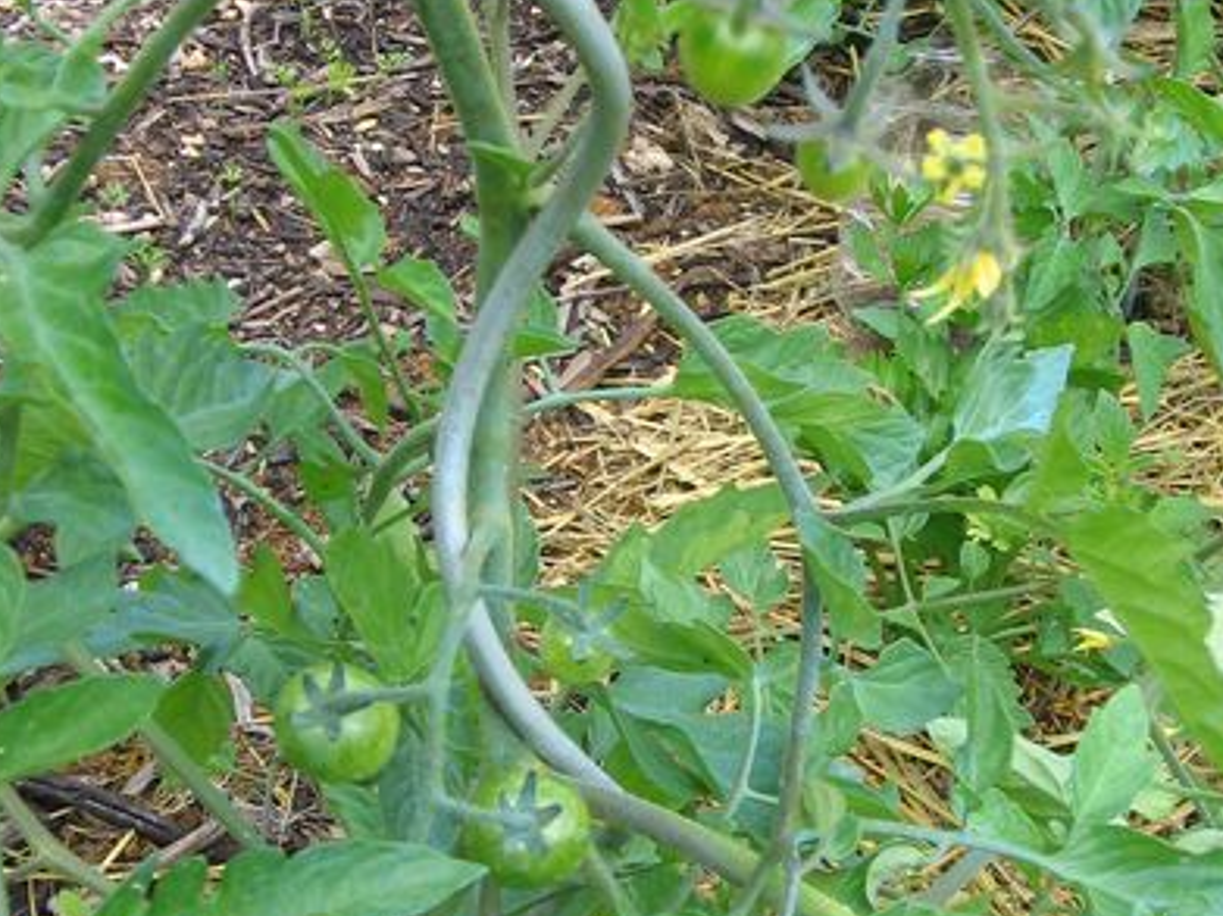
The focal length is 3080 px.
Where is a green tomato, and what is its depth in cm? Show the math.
Location: (329, 729)
Edge pixels: (286, 686), (386, 764)
Size in pixels = sqrt((386 - 286)^2 + (764 - 686)^2) = 127 px
Real size ≈ 2.6 cm
Distance from the camera = focal length * real size / size in pixels = 3080 * 2.6 / 127 = 63.1 cm
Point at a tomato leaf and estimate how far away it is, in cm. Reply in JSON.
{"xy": [101, 382], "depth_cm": 56.6}
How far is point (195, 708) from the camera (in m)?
0.816
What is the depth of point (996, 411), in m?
0.766
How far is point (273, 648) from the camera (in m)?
0.806
